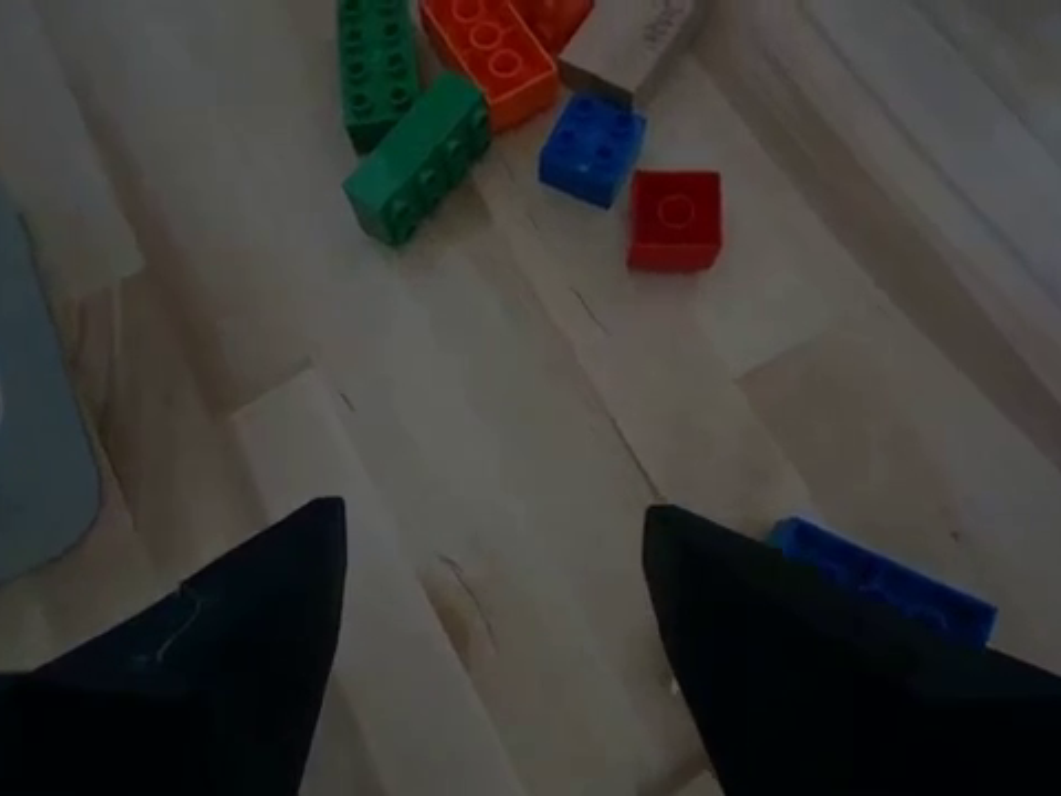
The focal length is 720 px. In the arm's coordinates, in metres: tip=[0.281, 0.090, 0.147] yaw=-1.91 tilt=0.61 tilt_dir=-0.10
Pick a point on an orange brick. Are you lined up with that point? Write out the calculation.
Orange brick: at (480, 34)
Where the gripper would land if lowered straight down: (536, 553)
Gap right in the image ≈ -0.016 m
Gap up in the image ≈ 0.210 m
Image right, in the arm's axes = (cos(yaw), sin(yaw)) = (cos(-1.91), sin(-1.91)) = (-0.333, -0.943)
Image up, in the arm's axes = (-sin(yaw), cos(yaw)) = (0.943, -0.333)
Move = gap right · image right + gap up · image up = -0.016 · (-0.333, -0.943) + 0.210 · (0.943, -0.333) = (0.203, -0.055) m
Goal = tip + move = (0.281, 0.090) + (0.203, -0.055) = (0.484, 0.035) m
Length of the move = √(0.203² + (-0.055)²) = 0.210 m
Lined up (within 0.02 m)? 0.210 ≥ 0.02, so no
